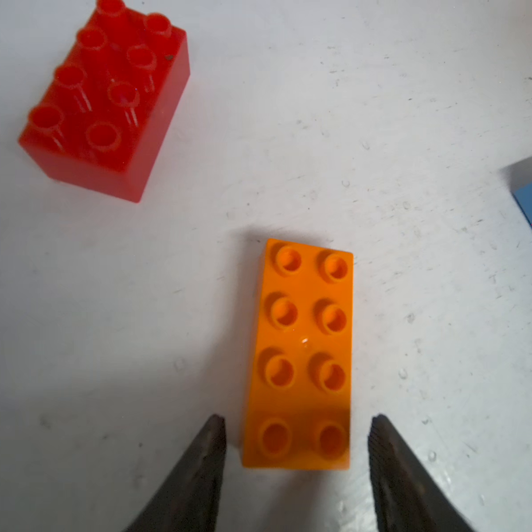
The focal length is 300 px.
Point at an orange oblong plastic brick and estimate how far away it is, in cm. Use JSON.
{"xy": [300, 381], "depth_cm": 8.9}
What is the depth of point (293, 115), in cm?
14.0
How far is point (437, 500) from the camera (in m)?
0.063
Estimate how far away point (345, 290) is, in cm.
9.9
